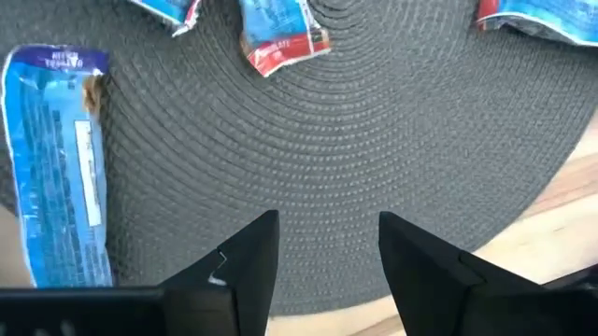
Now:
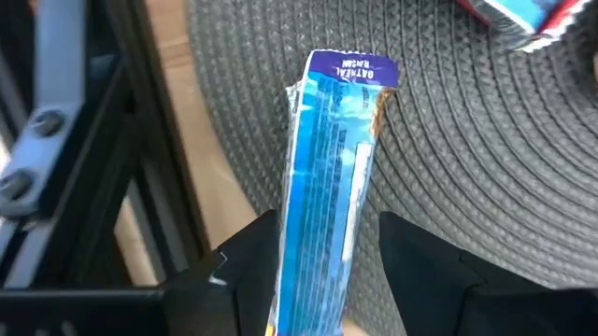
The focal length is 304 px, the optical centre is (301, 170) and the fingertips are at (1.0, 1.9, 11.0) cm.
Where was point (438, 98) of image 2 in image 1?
[150, 79]
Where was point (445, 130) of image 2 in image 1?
[163, 104]
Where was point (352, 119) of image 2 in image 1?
[61, 100]
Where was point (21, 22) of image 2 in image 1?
out of view
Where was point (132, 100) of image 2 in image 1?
out of view
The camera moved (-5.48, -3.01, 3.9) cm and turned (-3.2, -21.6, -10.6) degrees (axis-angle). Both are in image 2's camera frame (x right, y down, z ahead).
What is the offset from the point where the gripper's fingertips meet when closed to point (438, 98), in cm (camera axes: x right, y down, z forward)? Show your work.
Same point in image 1: (150, 79)
Lens distortion: small
With the camera's turn undone = (150, 79) rotated by (3.2, 21.6, 10.6) degrees = (292, 55)
Shift in x = 292 − 438 = -146 px
Pixels from centre = 292 − 301 = -9 px
Depth = (focal length × move right − pixels from centre × move ahead) / shift = (304 × (-5.48) − (-9) × 3.9) / (-146) = (-1665.92 − (-35.1)) / (-146) = -1630.82 / (-146) = 11.2 cm
Right of the camera = (x − centre x) × depth / focal length = (438 − 301) × 11.2 / 304 = 5.0 cm
Down from the camera = (y − centre y) × depth / focal length = (98 − 170) × 11.2 / 304 = -2.7 cm
Offset = (right, down, depth) − fingertips = (5.0, -2.7, 11.2) − (1.0, 1.9, 11.0) = (4.0, -4.6, 0.2) cm
Would closing now pinch that exact spot? no
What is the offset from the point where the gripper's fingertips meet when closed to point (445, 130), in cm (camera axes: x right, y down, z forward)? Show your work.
Same point in image 1: (163, 104)
Lens distortion: small
With the camera's turn undone = (163, 104) rotated by (3.2, 21.6, 10.6) degrees = (299, 80)
Shift in x = 299 − 445 = -146 px
Pixels from centre = 299 − 301 = -2 px
Depth = (focal length × move right − pixels from centre × move ahead) / shift = (304 × (-5.48) − (-2) × 3.9) / (-146) = (-1665.92 − (-7.8)) / (-146) = -1658.12 / (-146) = 11.4 cm
Right of the camera = (x − centre x) × depth / focal length = (445 − 301) × 11.4 / 304 = 5.4 cm
Down from the camera = (y − centre y) × depth / focal length = (130 − 170) × 11.4 / 304 = -1.5 cm
Offset = (right, down, depth) − fingertips = (5.4, -1.5, 11.4) − (1.0, 1.9, 11.0) = (4.4, -3.4, 0.4) cm
Would closing now pinch that exact spot? no
